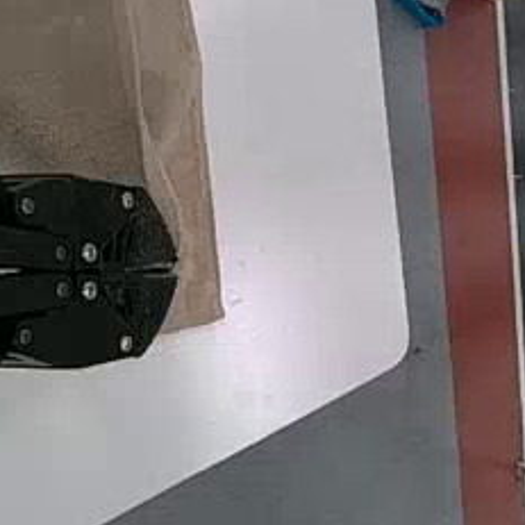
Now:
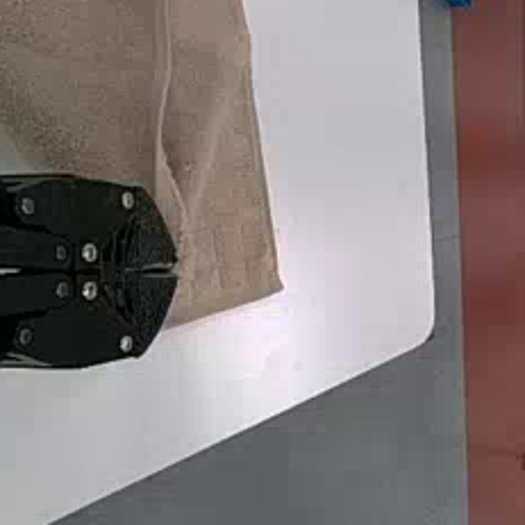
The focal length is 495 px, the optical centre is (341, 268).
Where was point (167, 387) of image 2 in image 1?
[131, 425]
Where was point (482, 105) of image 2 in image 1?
[459, 120]
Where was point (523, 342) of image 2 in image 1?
[511, 352]
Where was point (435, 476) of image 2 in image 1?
[428, 491]
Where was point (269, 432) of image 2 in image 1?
[256, 456]
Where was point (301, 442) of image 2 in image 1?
[289, 464]
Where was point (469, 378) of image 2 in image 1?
[458, 391]
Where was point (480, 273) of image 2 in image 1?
[464, 286]
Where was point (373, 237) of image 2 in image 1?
[341, 262]
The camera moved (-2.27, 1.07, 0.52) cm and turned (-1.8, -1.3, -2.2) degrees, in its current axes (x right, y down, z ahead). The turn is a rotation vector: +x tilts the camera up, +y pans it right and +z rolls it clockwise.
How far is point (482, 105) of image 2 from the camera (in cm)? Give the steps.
Match in image 1: (459, 120)
Lens distortion: small
Corrected for the turn = (459, 120) rotated by (1.8, 1.3, 2.2) degrees = (478, 107)
Shift in x = 478 - 482 = -4 px, too small to triangulate
Depth ≈ 240.8 cm
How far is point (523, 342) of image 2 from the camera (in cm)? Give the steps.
Match in image 1: (511, 352)
Lens distortion: small
Corrected for the turn = (511, 352) rotated by (1.8, 1.3, 2.2) degrees = (520, 343)
Shift in x = 520 - 523 = -3 px, too small to triangulate
Depth ≈ 294.2 cm
